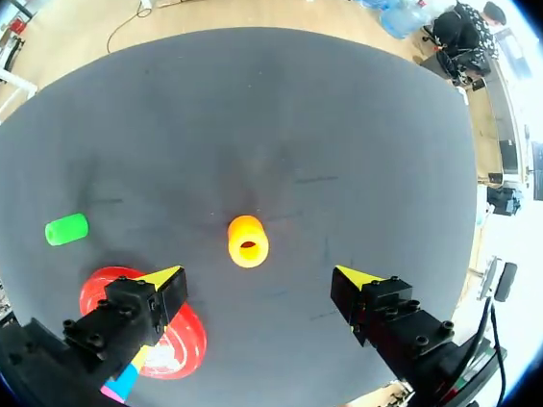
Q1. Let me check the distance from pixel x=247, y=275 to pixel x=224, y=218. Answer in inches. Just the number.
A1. 2.5

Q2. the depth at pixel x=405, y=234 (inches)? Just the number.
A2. 9.1

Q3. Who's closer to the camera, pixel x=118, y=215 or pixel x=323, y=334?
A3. pixel x=118, y=215

